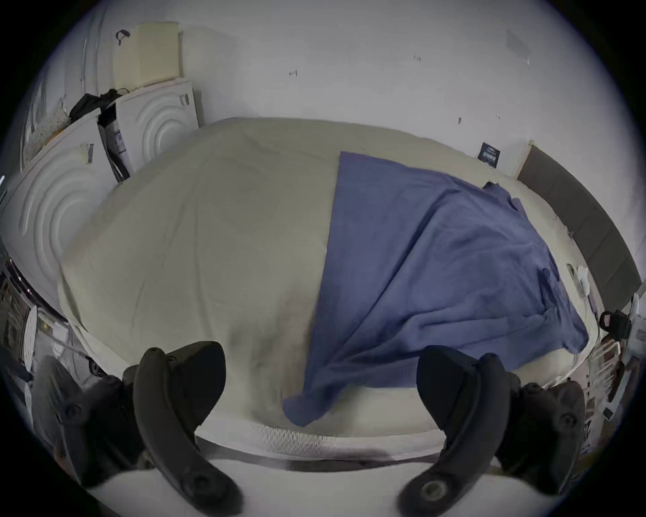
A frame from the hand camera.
Prompt: Does point (240,224) appear closer to the camera than point (351,114) in this picture? (Y/N)
Response: Y

Prompt: does point (336,98) sit closer to the lens than point (240,222) does
(Y/N)
Response: N

Prompt: how far away is point (351,114) from point (240,222)
A rough figure will do.
Response: about 1018 mm

